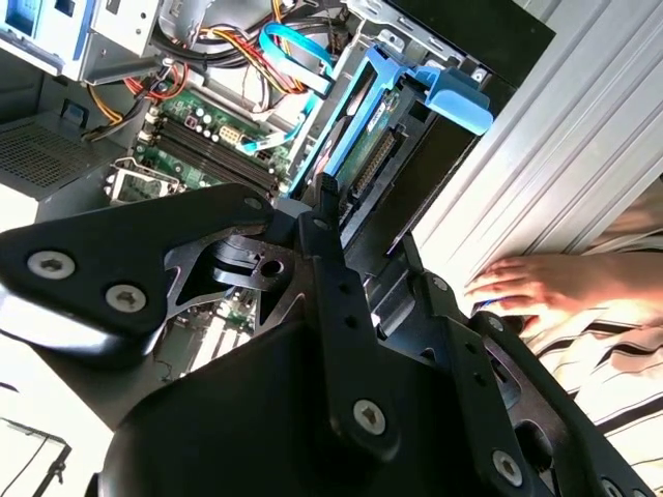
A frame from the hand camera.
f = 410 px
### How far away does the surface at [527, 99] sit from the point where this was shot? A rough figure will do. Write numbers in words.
Forty-two centimetres.

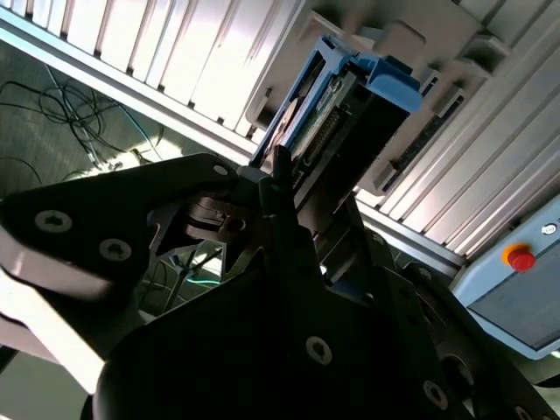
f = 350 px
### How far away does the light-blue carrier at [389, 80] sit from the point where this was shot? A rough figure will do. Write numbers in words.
Eleven centimetres.

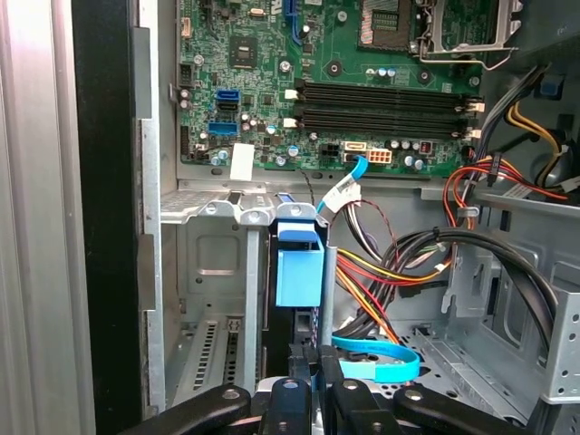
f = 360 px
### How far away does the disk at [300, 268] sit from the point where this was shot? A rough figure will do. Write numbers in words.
Sixteen centimetres.

